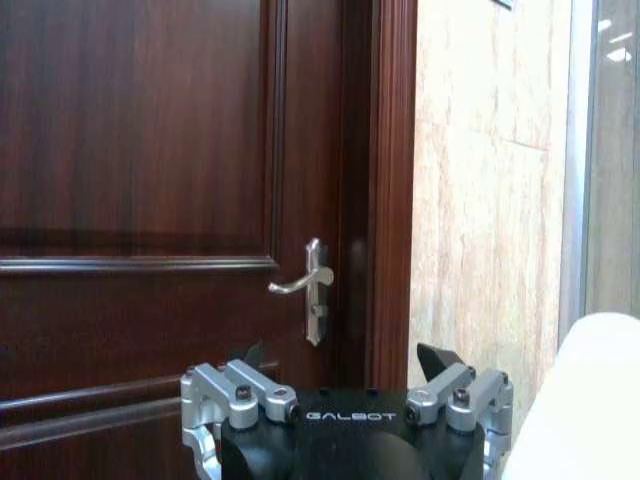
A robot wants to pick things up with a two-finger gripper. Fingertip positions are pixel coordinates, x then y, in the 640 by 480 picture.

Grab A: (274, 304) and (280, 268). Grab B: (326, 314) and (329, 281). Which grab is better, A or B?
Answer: A

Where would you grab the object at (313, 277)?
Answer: [[295, 266], [297, 293]]

